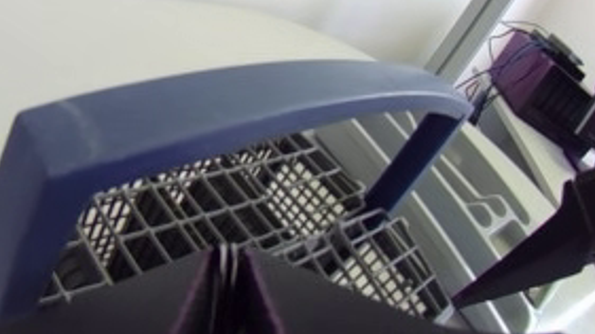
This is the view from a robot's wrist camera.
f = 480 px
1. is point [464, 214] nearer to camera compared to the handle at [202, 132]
no
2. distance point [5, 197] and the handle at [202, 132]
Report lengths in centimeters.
4.2 cm
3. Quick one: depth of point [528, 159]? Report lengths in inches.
43.3 in
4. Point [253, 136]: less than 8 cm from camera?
no
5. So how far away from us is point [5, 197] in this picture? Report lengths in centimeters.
8.1 cm
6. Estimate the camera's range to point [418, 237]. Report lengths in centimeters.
47.6 cm
